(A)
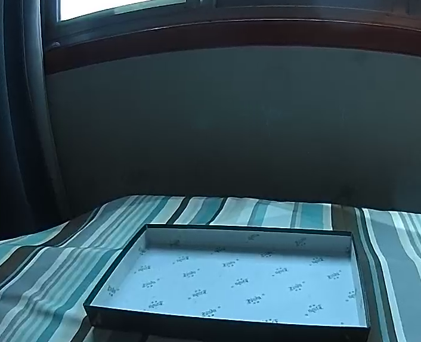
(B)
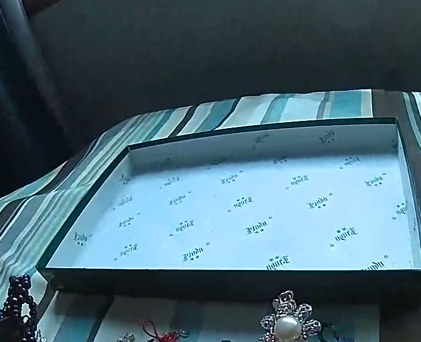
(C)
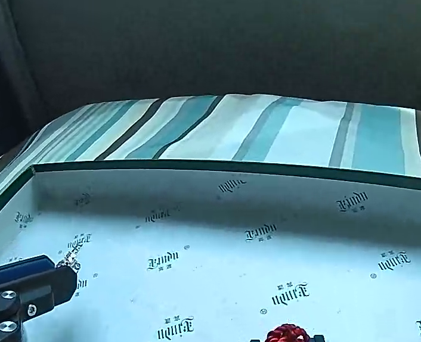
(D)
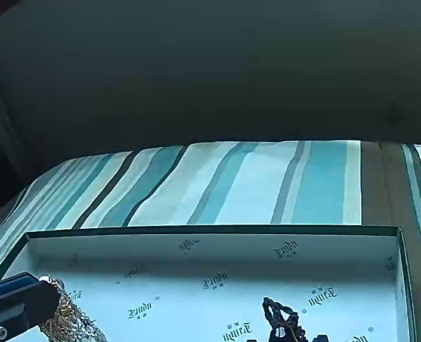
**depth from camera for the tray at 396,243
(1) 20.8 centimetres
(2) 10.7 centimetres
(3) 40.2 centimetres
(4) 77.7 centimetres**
1

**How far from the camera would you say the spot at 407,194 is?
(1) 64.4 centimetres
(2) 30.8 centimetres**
2

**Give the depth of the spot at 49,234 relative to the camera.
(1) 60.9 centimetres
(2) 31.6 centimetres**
2

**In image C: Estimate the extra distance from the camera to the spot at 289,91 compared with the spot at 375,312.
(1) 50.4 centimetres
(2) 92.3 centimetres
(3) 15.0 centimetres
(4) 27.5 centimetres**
1

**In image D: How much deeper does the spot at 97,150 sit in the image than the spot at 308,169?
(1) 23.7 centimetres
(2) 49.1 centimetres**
2

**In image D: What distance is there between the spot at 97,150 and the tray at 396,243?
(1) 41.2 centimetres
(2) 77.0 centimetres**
2

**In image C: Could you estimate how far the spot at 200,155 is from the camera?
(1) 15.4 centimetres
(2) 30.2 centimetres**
2

